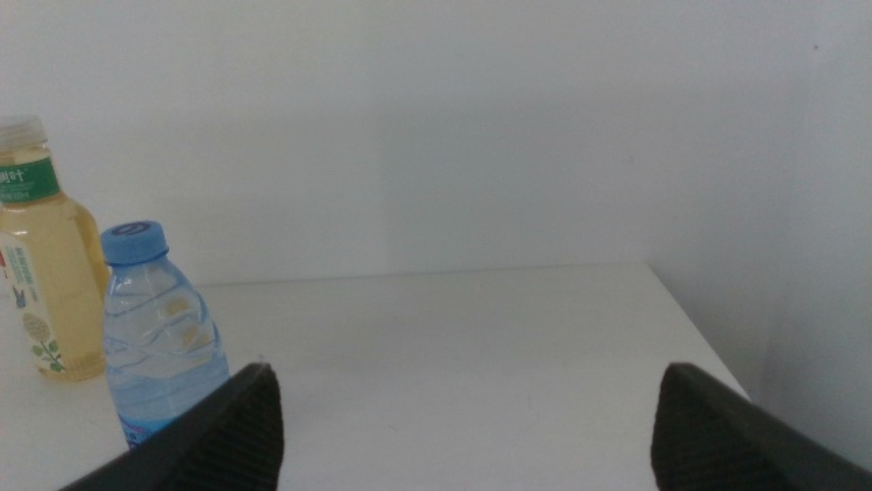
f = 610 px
Tell me the along-axis distance from the gripper's tips to the bottle at <168, 370>. (Unit: inches) Answer in JSON.
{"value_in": 7.7}
Do I correct left or right to get aligned with the bottle at <168, 370>? Answer in JSON.
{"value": "left"}
